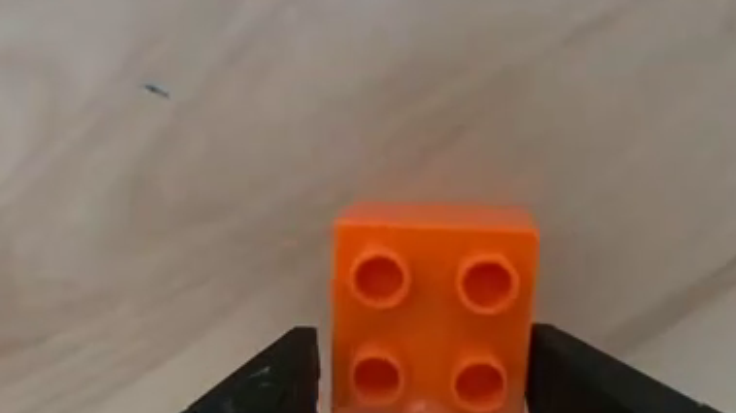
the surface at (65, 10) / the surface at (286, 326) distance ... 3 in.
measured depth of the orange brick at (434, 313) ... 4 in.
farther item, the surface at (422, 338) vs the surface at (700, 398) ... The surface at (700, 398).
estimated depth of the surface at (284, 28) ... 4 in.
